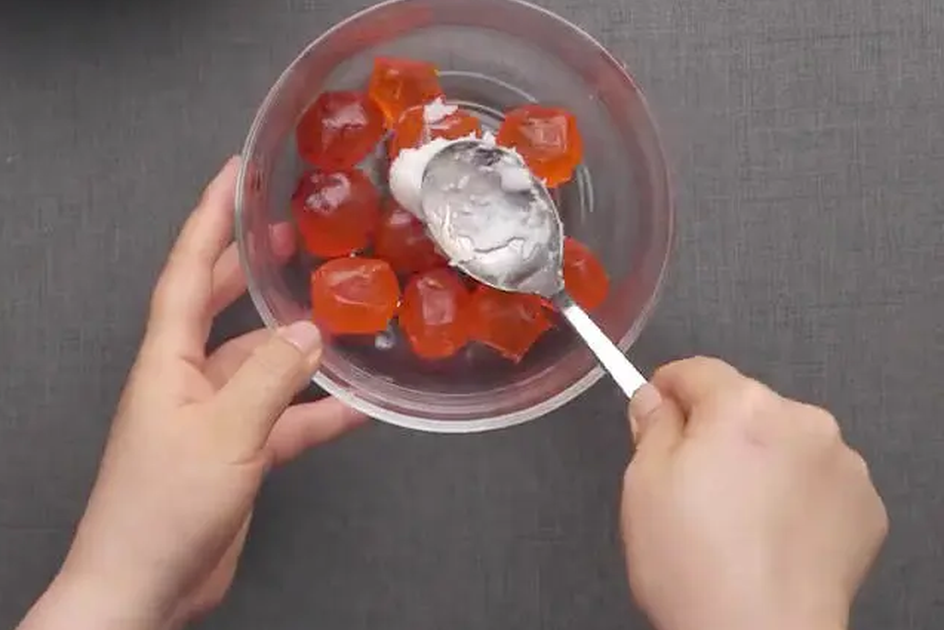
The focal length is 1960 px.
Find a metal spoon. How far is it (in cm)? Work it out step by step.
Position in the image: (510, 236)
Endpoints: (439, 153), (635, 390)
Size in pixels = sqrt((635 - 439)**2 + (390 - 153)**2) = 308 px
True size ~ 10.3 cm
Distance from the camera = focal length * true size / size in pixels = 1960 * 10.3 / 308 = 65.5 cm
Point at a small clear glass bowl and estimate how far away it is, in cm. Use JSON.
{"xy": [486, 85], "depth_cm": 71.1}
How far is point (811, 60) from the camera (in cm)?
72.9
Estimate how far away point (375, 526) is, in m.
0.718
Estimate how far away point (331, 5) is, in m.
0.721
